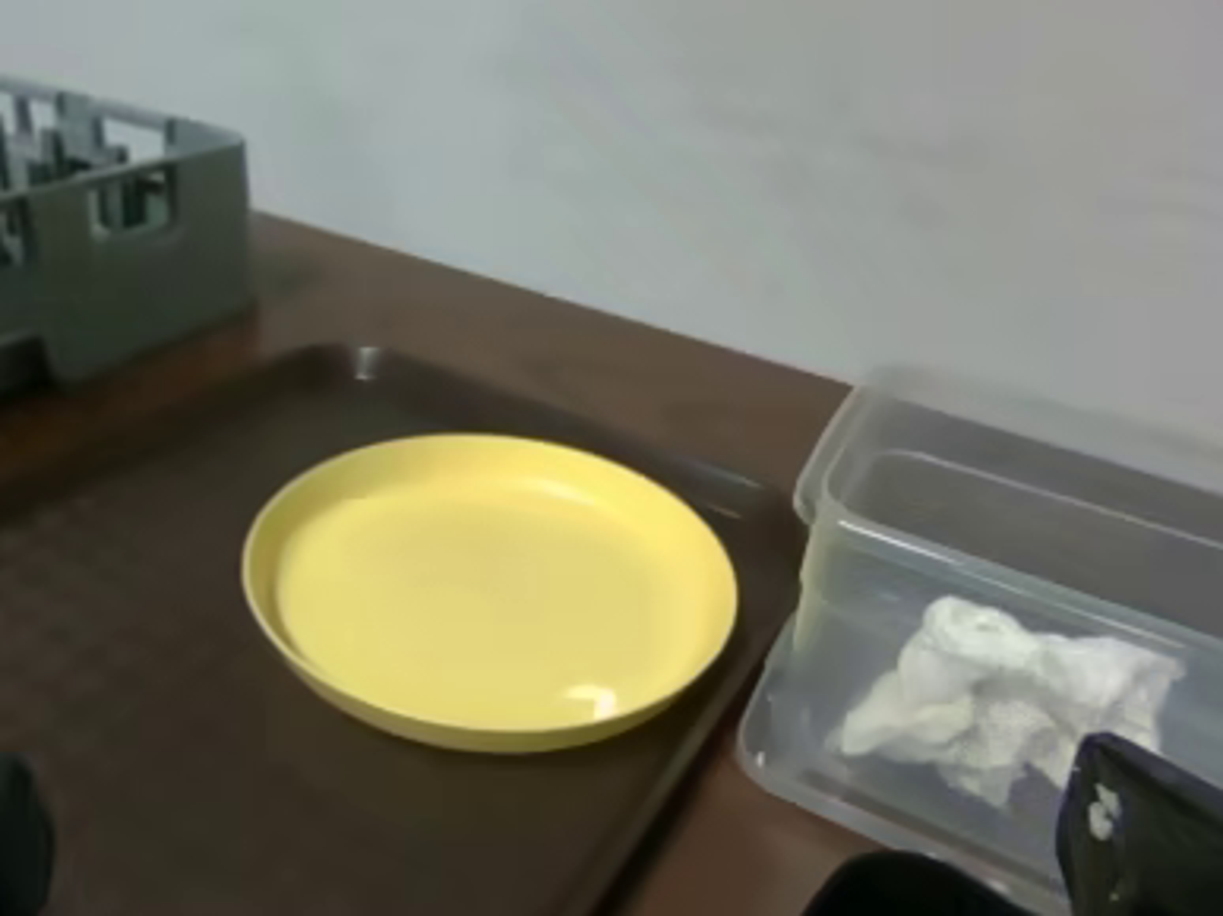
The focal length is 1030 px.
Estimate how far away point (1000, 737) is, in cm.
29.2
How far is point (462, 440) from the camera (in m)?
0.462
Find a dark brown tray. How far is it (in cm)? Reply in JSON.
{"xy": [330, 876], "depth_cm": 28.5}
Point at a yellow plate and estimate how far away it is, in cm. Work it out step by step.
Position in the image: (491, 589)
Endpoints: (248, 593), (734, 593)
Span in pixels = 734 - 248 = 486 px
Actual span ≈ 18.1 cm
Depth = focal length * actual span / span in pixels = 1030 * 18.1 / 486 = 38.4 cm
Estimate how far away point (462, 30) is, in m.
0.651
